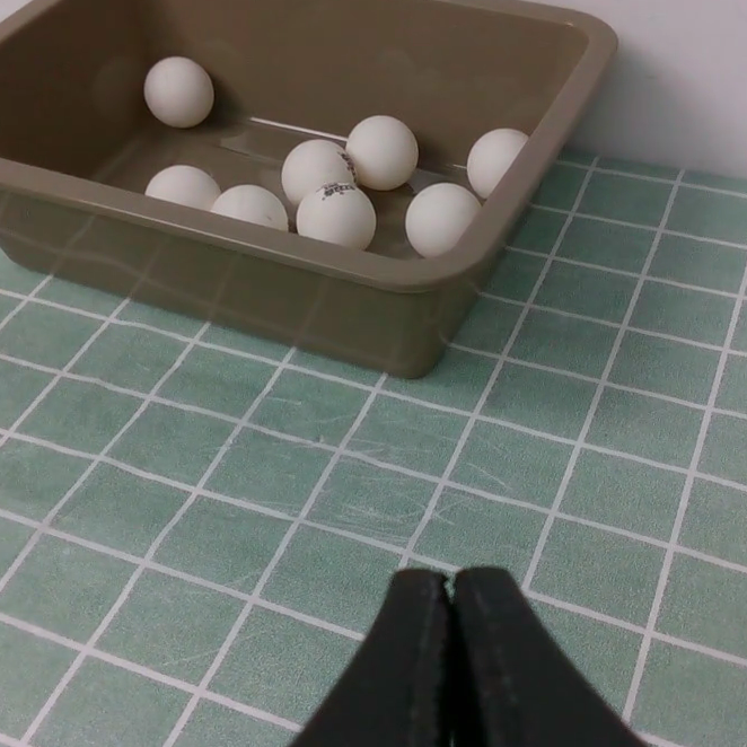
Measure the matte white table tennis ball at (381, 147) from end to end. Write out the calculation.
True size ≈ 3.8 cm
Edges: (371, 118), (395, 187)
Size in the image = sqrt((395 - 371)^2 + (187 - 118)^2) = 73 px
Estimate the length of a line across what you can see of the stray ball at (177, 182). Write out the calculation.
True size ≈ 3.3 cm
Edges: (153, 177), (219, 193)
Size in the image = sqrt((219 - 153)^2 + (193 - 177)^2) = 68 px
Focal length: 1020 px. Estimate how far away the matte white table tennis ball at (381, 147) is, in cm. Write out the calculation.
Depth = focal length * true size / size in the image = 1020 * 3.8 / 73 = 53.1 cm
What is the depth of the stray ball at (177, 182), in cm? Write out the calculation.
Depth = focal length * true size / size in the image = 1020 * 3.3 / 68 = 49.5 cm
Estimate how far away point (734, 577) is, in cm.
39.6
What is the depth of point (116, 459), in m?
0.451
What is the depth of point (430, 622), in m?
0.099
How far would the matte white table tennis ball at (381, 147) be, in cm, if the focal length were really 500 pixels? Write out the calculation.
Depth = focal length * true size / size in the image = 500 * 3.8 / 73 = 26.0 cm
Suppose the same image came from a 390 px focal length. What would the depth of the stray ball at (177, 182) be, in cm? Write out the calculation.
Depth = focal length * true size / size in the image = 390 * 3.3 / 68 = 18.9 cm
